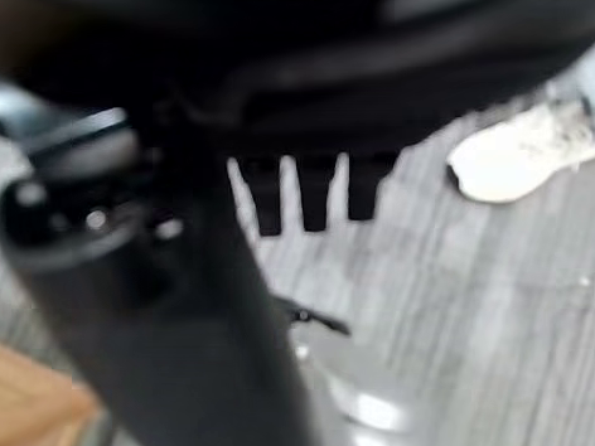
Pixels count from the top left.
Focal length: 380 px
**Tell me how far it is between the surface at (x=310, y=150) and the surface at (x=522, y=311). A rough figure will do.**
0.64 m.

**What is the direct line distance between the surface at (x=68, y=169) and the surface at (x=267, y=137)? A rough figure will do.**
0.04 m.

**Tell me which of the surface at (x=551, y=208) and the surface at (x=68, y=169) sits nearer to the lens.**
The surface at (x=68, y=169).

